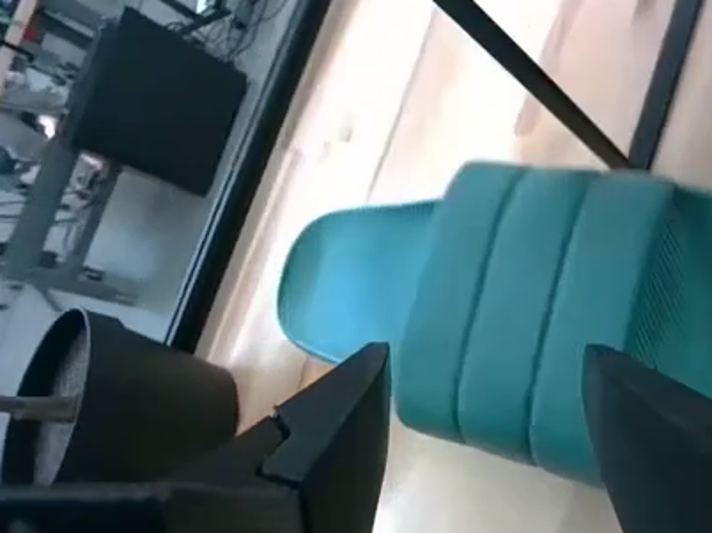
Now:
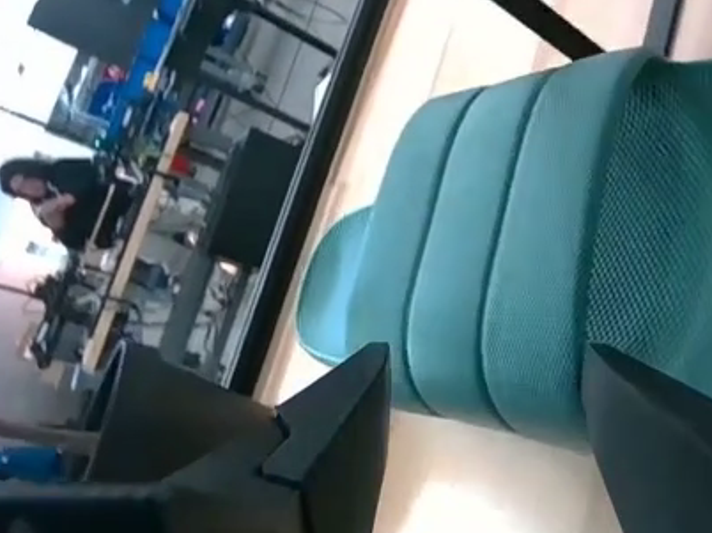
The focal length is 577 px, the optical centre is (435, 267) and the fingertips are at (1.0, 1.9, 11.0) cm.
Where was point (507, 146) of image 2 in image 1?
[557, 240]
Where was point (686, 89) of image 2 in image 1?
[688, 210]
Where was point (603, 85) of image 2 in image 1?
[645, 214]
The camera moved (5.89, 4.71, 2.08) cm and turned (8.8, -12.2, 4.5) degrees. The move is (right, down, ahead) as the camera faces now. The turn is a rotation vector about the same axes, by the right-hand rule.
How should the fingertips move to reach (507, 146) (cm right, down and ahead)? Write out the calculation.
In image 1: (557, 240)
Lens distortion: small
Without the rotation = (557, 240) rotated by (-8.8, 12.2, -4.5) degrees = (695, 315)
Disparity in x = 695 - 507 = 188 px
Pixels from centre = 695 - 435 = 260 px
Depth = (focal length * move right - pixels from centre * move ahead) / disparity = (577 * 5.89 - 260 * 2.08) / 188 = (3398.53 - 540.8) / 188 = 2857.73 / 188 = 15.2 cm
Right of the camera = (x - centre x) * depth / focal length = (507 - 435) * 15.2 / 577 = 1.9 cm
Down from the camera = (y - centre y) * depth / focal length = (146 - 267) * 15.2 / 577 = -3.2 cm
From the fingertips = (right, down, depth) - fingertips = (1.9, -3.2, 15.2) - (1.0, 1.9, 11.0) = (0.9, -5.1, 4.2) cm
Between the fingers? no
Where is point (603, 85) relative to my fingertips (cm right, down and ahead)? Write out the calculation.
In image 1: (645, 214)
Lens distortion: small
Without the rotation = (645, 214) rotated by (-8.8, 12.2, -4.5) degrees = (795, 279)
Disparity in y = 279 - 85 = 194 px
Pixels from centre = 279 - 267 = 12 px
Depth = (focal length * move down - pixels from centre * move ahead) / disparity = (577 * 4.71 - 12 * 2.08) / 194 = (2717.67 - 24.96) / 194 = 2692.71 / 194 = 13.9 cm
Right of the camera = (x - centre x) * depth / focal length = (603 - 435) * 13.9 / 577 = 4.0 cm
Down from the camera = (y - centre y) * depth / focal length = (85 - 267) * 13.9 / 577 = -4.4 cm
From the fingertips = (right, down, depth) - fingertips = (4.0, -4.4, 13.9) - (1.0, 1.9, 11.0) = (3.0, -6.3, 2.9) cm
Between the fingers? no
